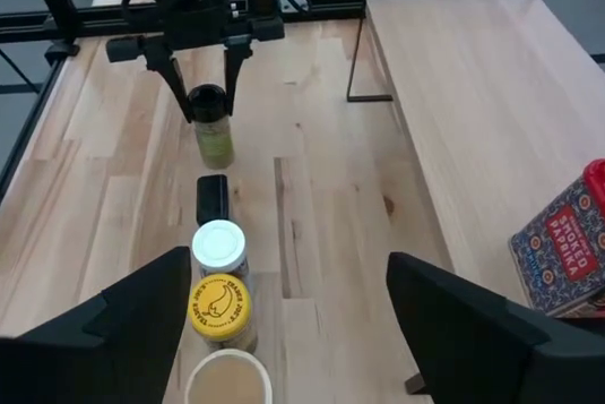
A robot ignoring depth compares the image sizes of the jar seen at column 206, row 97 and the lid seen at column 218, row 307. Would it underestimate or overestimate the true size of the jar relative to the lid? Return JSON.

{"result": "underestimate"}

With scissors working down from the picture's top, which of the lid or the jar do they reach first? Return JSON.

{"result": "the jar"}

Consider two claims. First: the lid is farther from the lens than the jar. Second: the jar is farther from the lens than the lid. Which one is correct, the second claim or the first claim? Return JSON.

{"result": "the second claim"}

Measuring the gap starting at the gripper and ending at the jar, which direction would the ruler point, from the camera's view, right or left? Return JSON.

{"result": "left"}

